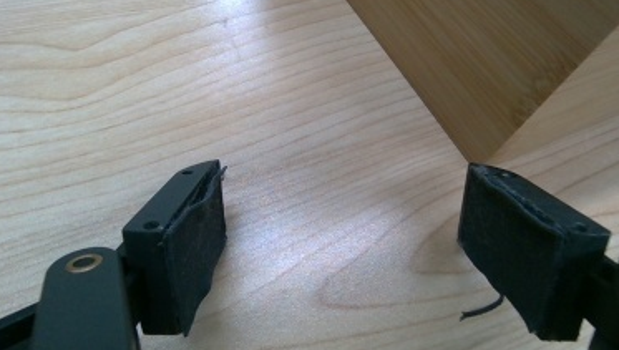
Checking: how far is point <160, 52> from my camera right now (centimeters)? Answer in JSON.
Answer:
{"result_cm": 13.8}
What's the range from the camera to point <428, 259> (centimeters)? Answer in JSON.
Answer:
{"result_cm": 10.6}
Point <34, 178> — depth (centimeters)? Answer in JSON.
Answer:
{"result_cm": 10.8}
